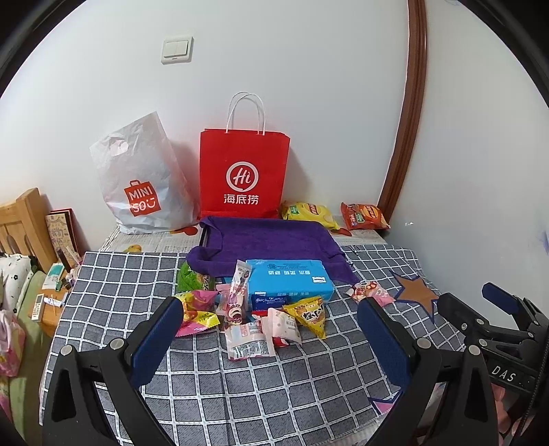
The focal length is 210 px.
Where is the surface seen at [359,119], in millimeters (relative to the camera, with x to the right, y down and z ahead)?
(302, -405, 589)

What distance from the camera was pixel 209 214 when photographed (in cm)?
58.3

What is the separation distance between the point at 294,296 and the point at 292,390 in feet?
0.531

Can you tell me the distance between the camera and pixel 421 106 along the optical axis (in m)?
0.509

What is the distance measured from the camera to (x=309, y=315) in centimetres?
32.1

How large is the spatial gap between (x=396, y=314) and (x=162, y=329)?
45.1 cm

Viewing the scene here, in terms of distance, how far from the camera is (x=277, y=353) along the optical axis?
0.290 meters

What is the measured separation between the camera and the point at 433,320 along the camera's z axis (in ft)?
1.168

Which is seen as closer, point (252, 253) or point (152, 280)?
point (152, 280)

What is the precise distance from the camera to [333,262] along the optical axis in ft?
1.511

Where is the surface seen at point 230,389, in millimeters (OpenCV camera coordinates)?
(-56, 212, 237)

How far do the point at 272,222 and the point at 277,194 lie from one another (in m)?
0.085

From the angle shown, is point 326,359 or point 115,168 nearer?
point 326,359

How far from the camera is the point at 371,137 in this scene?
0.633 m

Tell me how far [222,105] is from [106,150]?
0.337 m

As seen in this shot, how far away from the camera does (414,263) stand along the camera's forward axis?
589 millimetres

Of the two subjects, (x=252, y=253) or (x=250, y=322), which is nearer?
(x=250, y=322)

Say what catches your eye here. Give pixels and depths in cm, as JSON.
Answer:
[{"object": "bench", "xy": [275, 384], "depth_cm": 25.1}, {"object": "white bag", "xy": [144, 182], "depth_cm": 44.2}, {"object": "blue tissue pack", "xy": [288, 280], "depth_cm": 36.7}]
